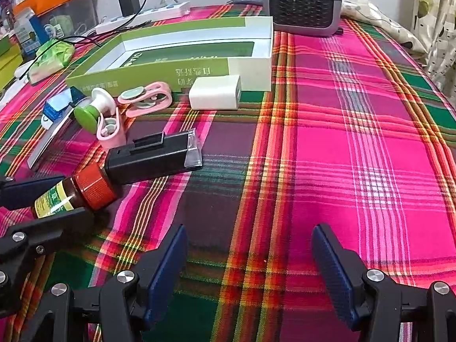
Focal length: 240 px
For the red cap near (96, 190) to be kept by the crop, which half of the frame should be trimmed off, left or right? right
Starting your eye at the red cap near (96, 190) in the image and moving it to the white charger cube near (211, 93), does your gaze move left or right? right
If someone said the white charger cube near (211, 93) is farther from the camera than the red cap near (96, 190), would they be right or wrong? right
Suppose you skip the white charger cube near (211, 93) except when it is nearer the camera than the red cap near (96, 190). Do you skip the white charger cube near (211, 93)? yes
